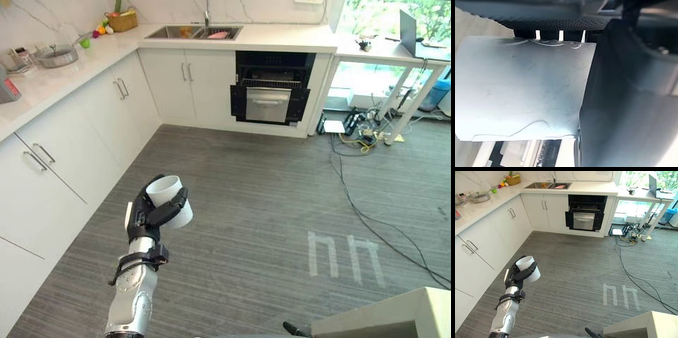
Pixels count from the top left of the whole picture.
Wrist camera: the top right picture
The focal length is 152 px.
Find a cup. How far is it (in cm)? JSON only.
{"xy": [520, 94], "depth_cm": 7.8}
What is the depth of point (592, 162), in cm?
6.2
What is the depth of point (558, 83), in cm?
7.9
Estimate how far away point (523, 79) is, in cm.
7.9
